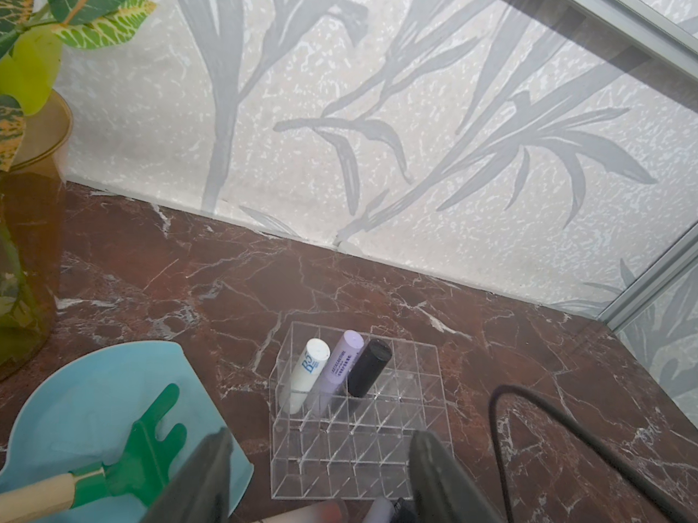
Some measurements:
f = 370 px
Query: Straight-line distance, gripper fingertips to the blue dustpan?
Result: around 24.4 centimeters
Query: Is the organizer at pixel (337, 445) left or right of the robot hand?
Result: right
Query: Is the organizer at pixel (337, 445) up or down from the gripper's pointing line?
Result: down
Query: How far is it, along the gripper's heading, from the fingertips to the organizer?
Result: around 14.0 centimeters
